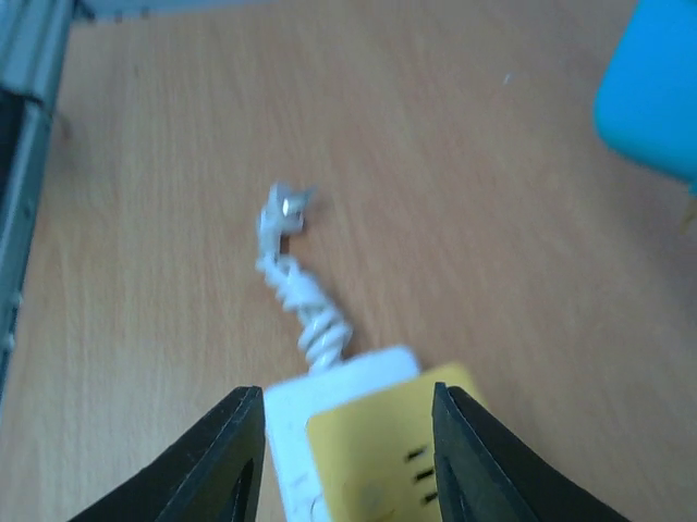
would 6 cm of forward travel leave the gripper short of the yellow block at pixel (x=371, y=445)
nope
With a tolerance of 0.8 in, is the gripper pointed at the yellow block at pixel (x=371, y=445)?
nope
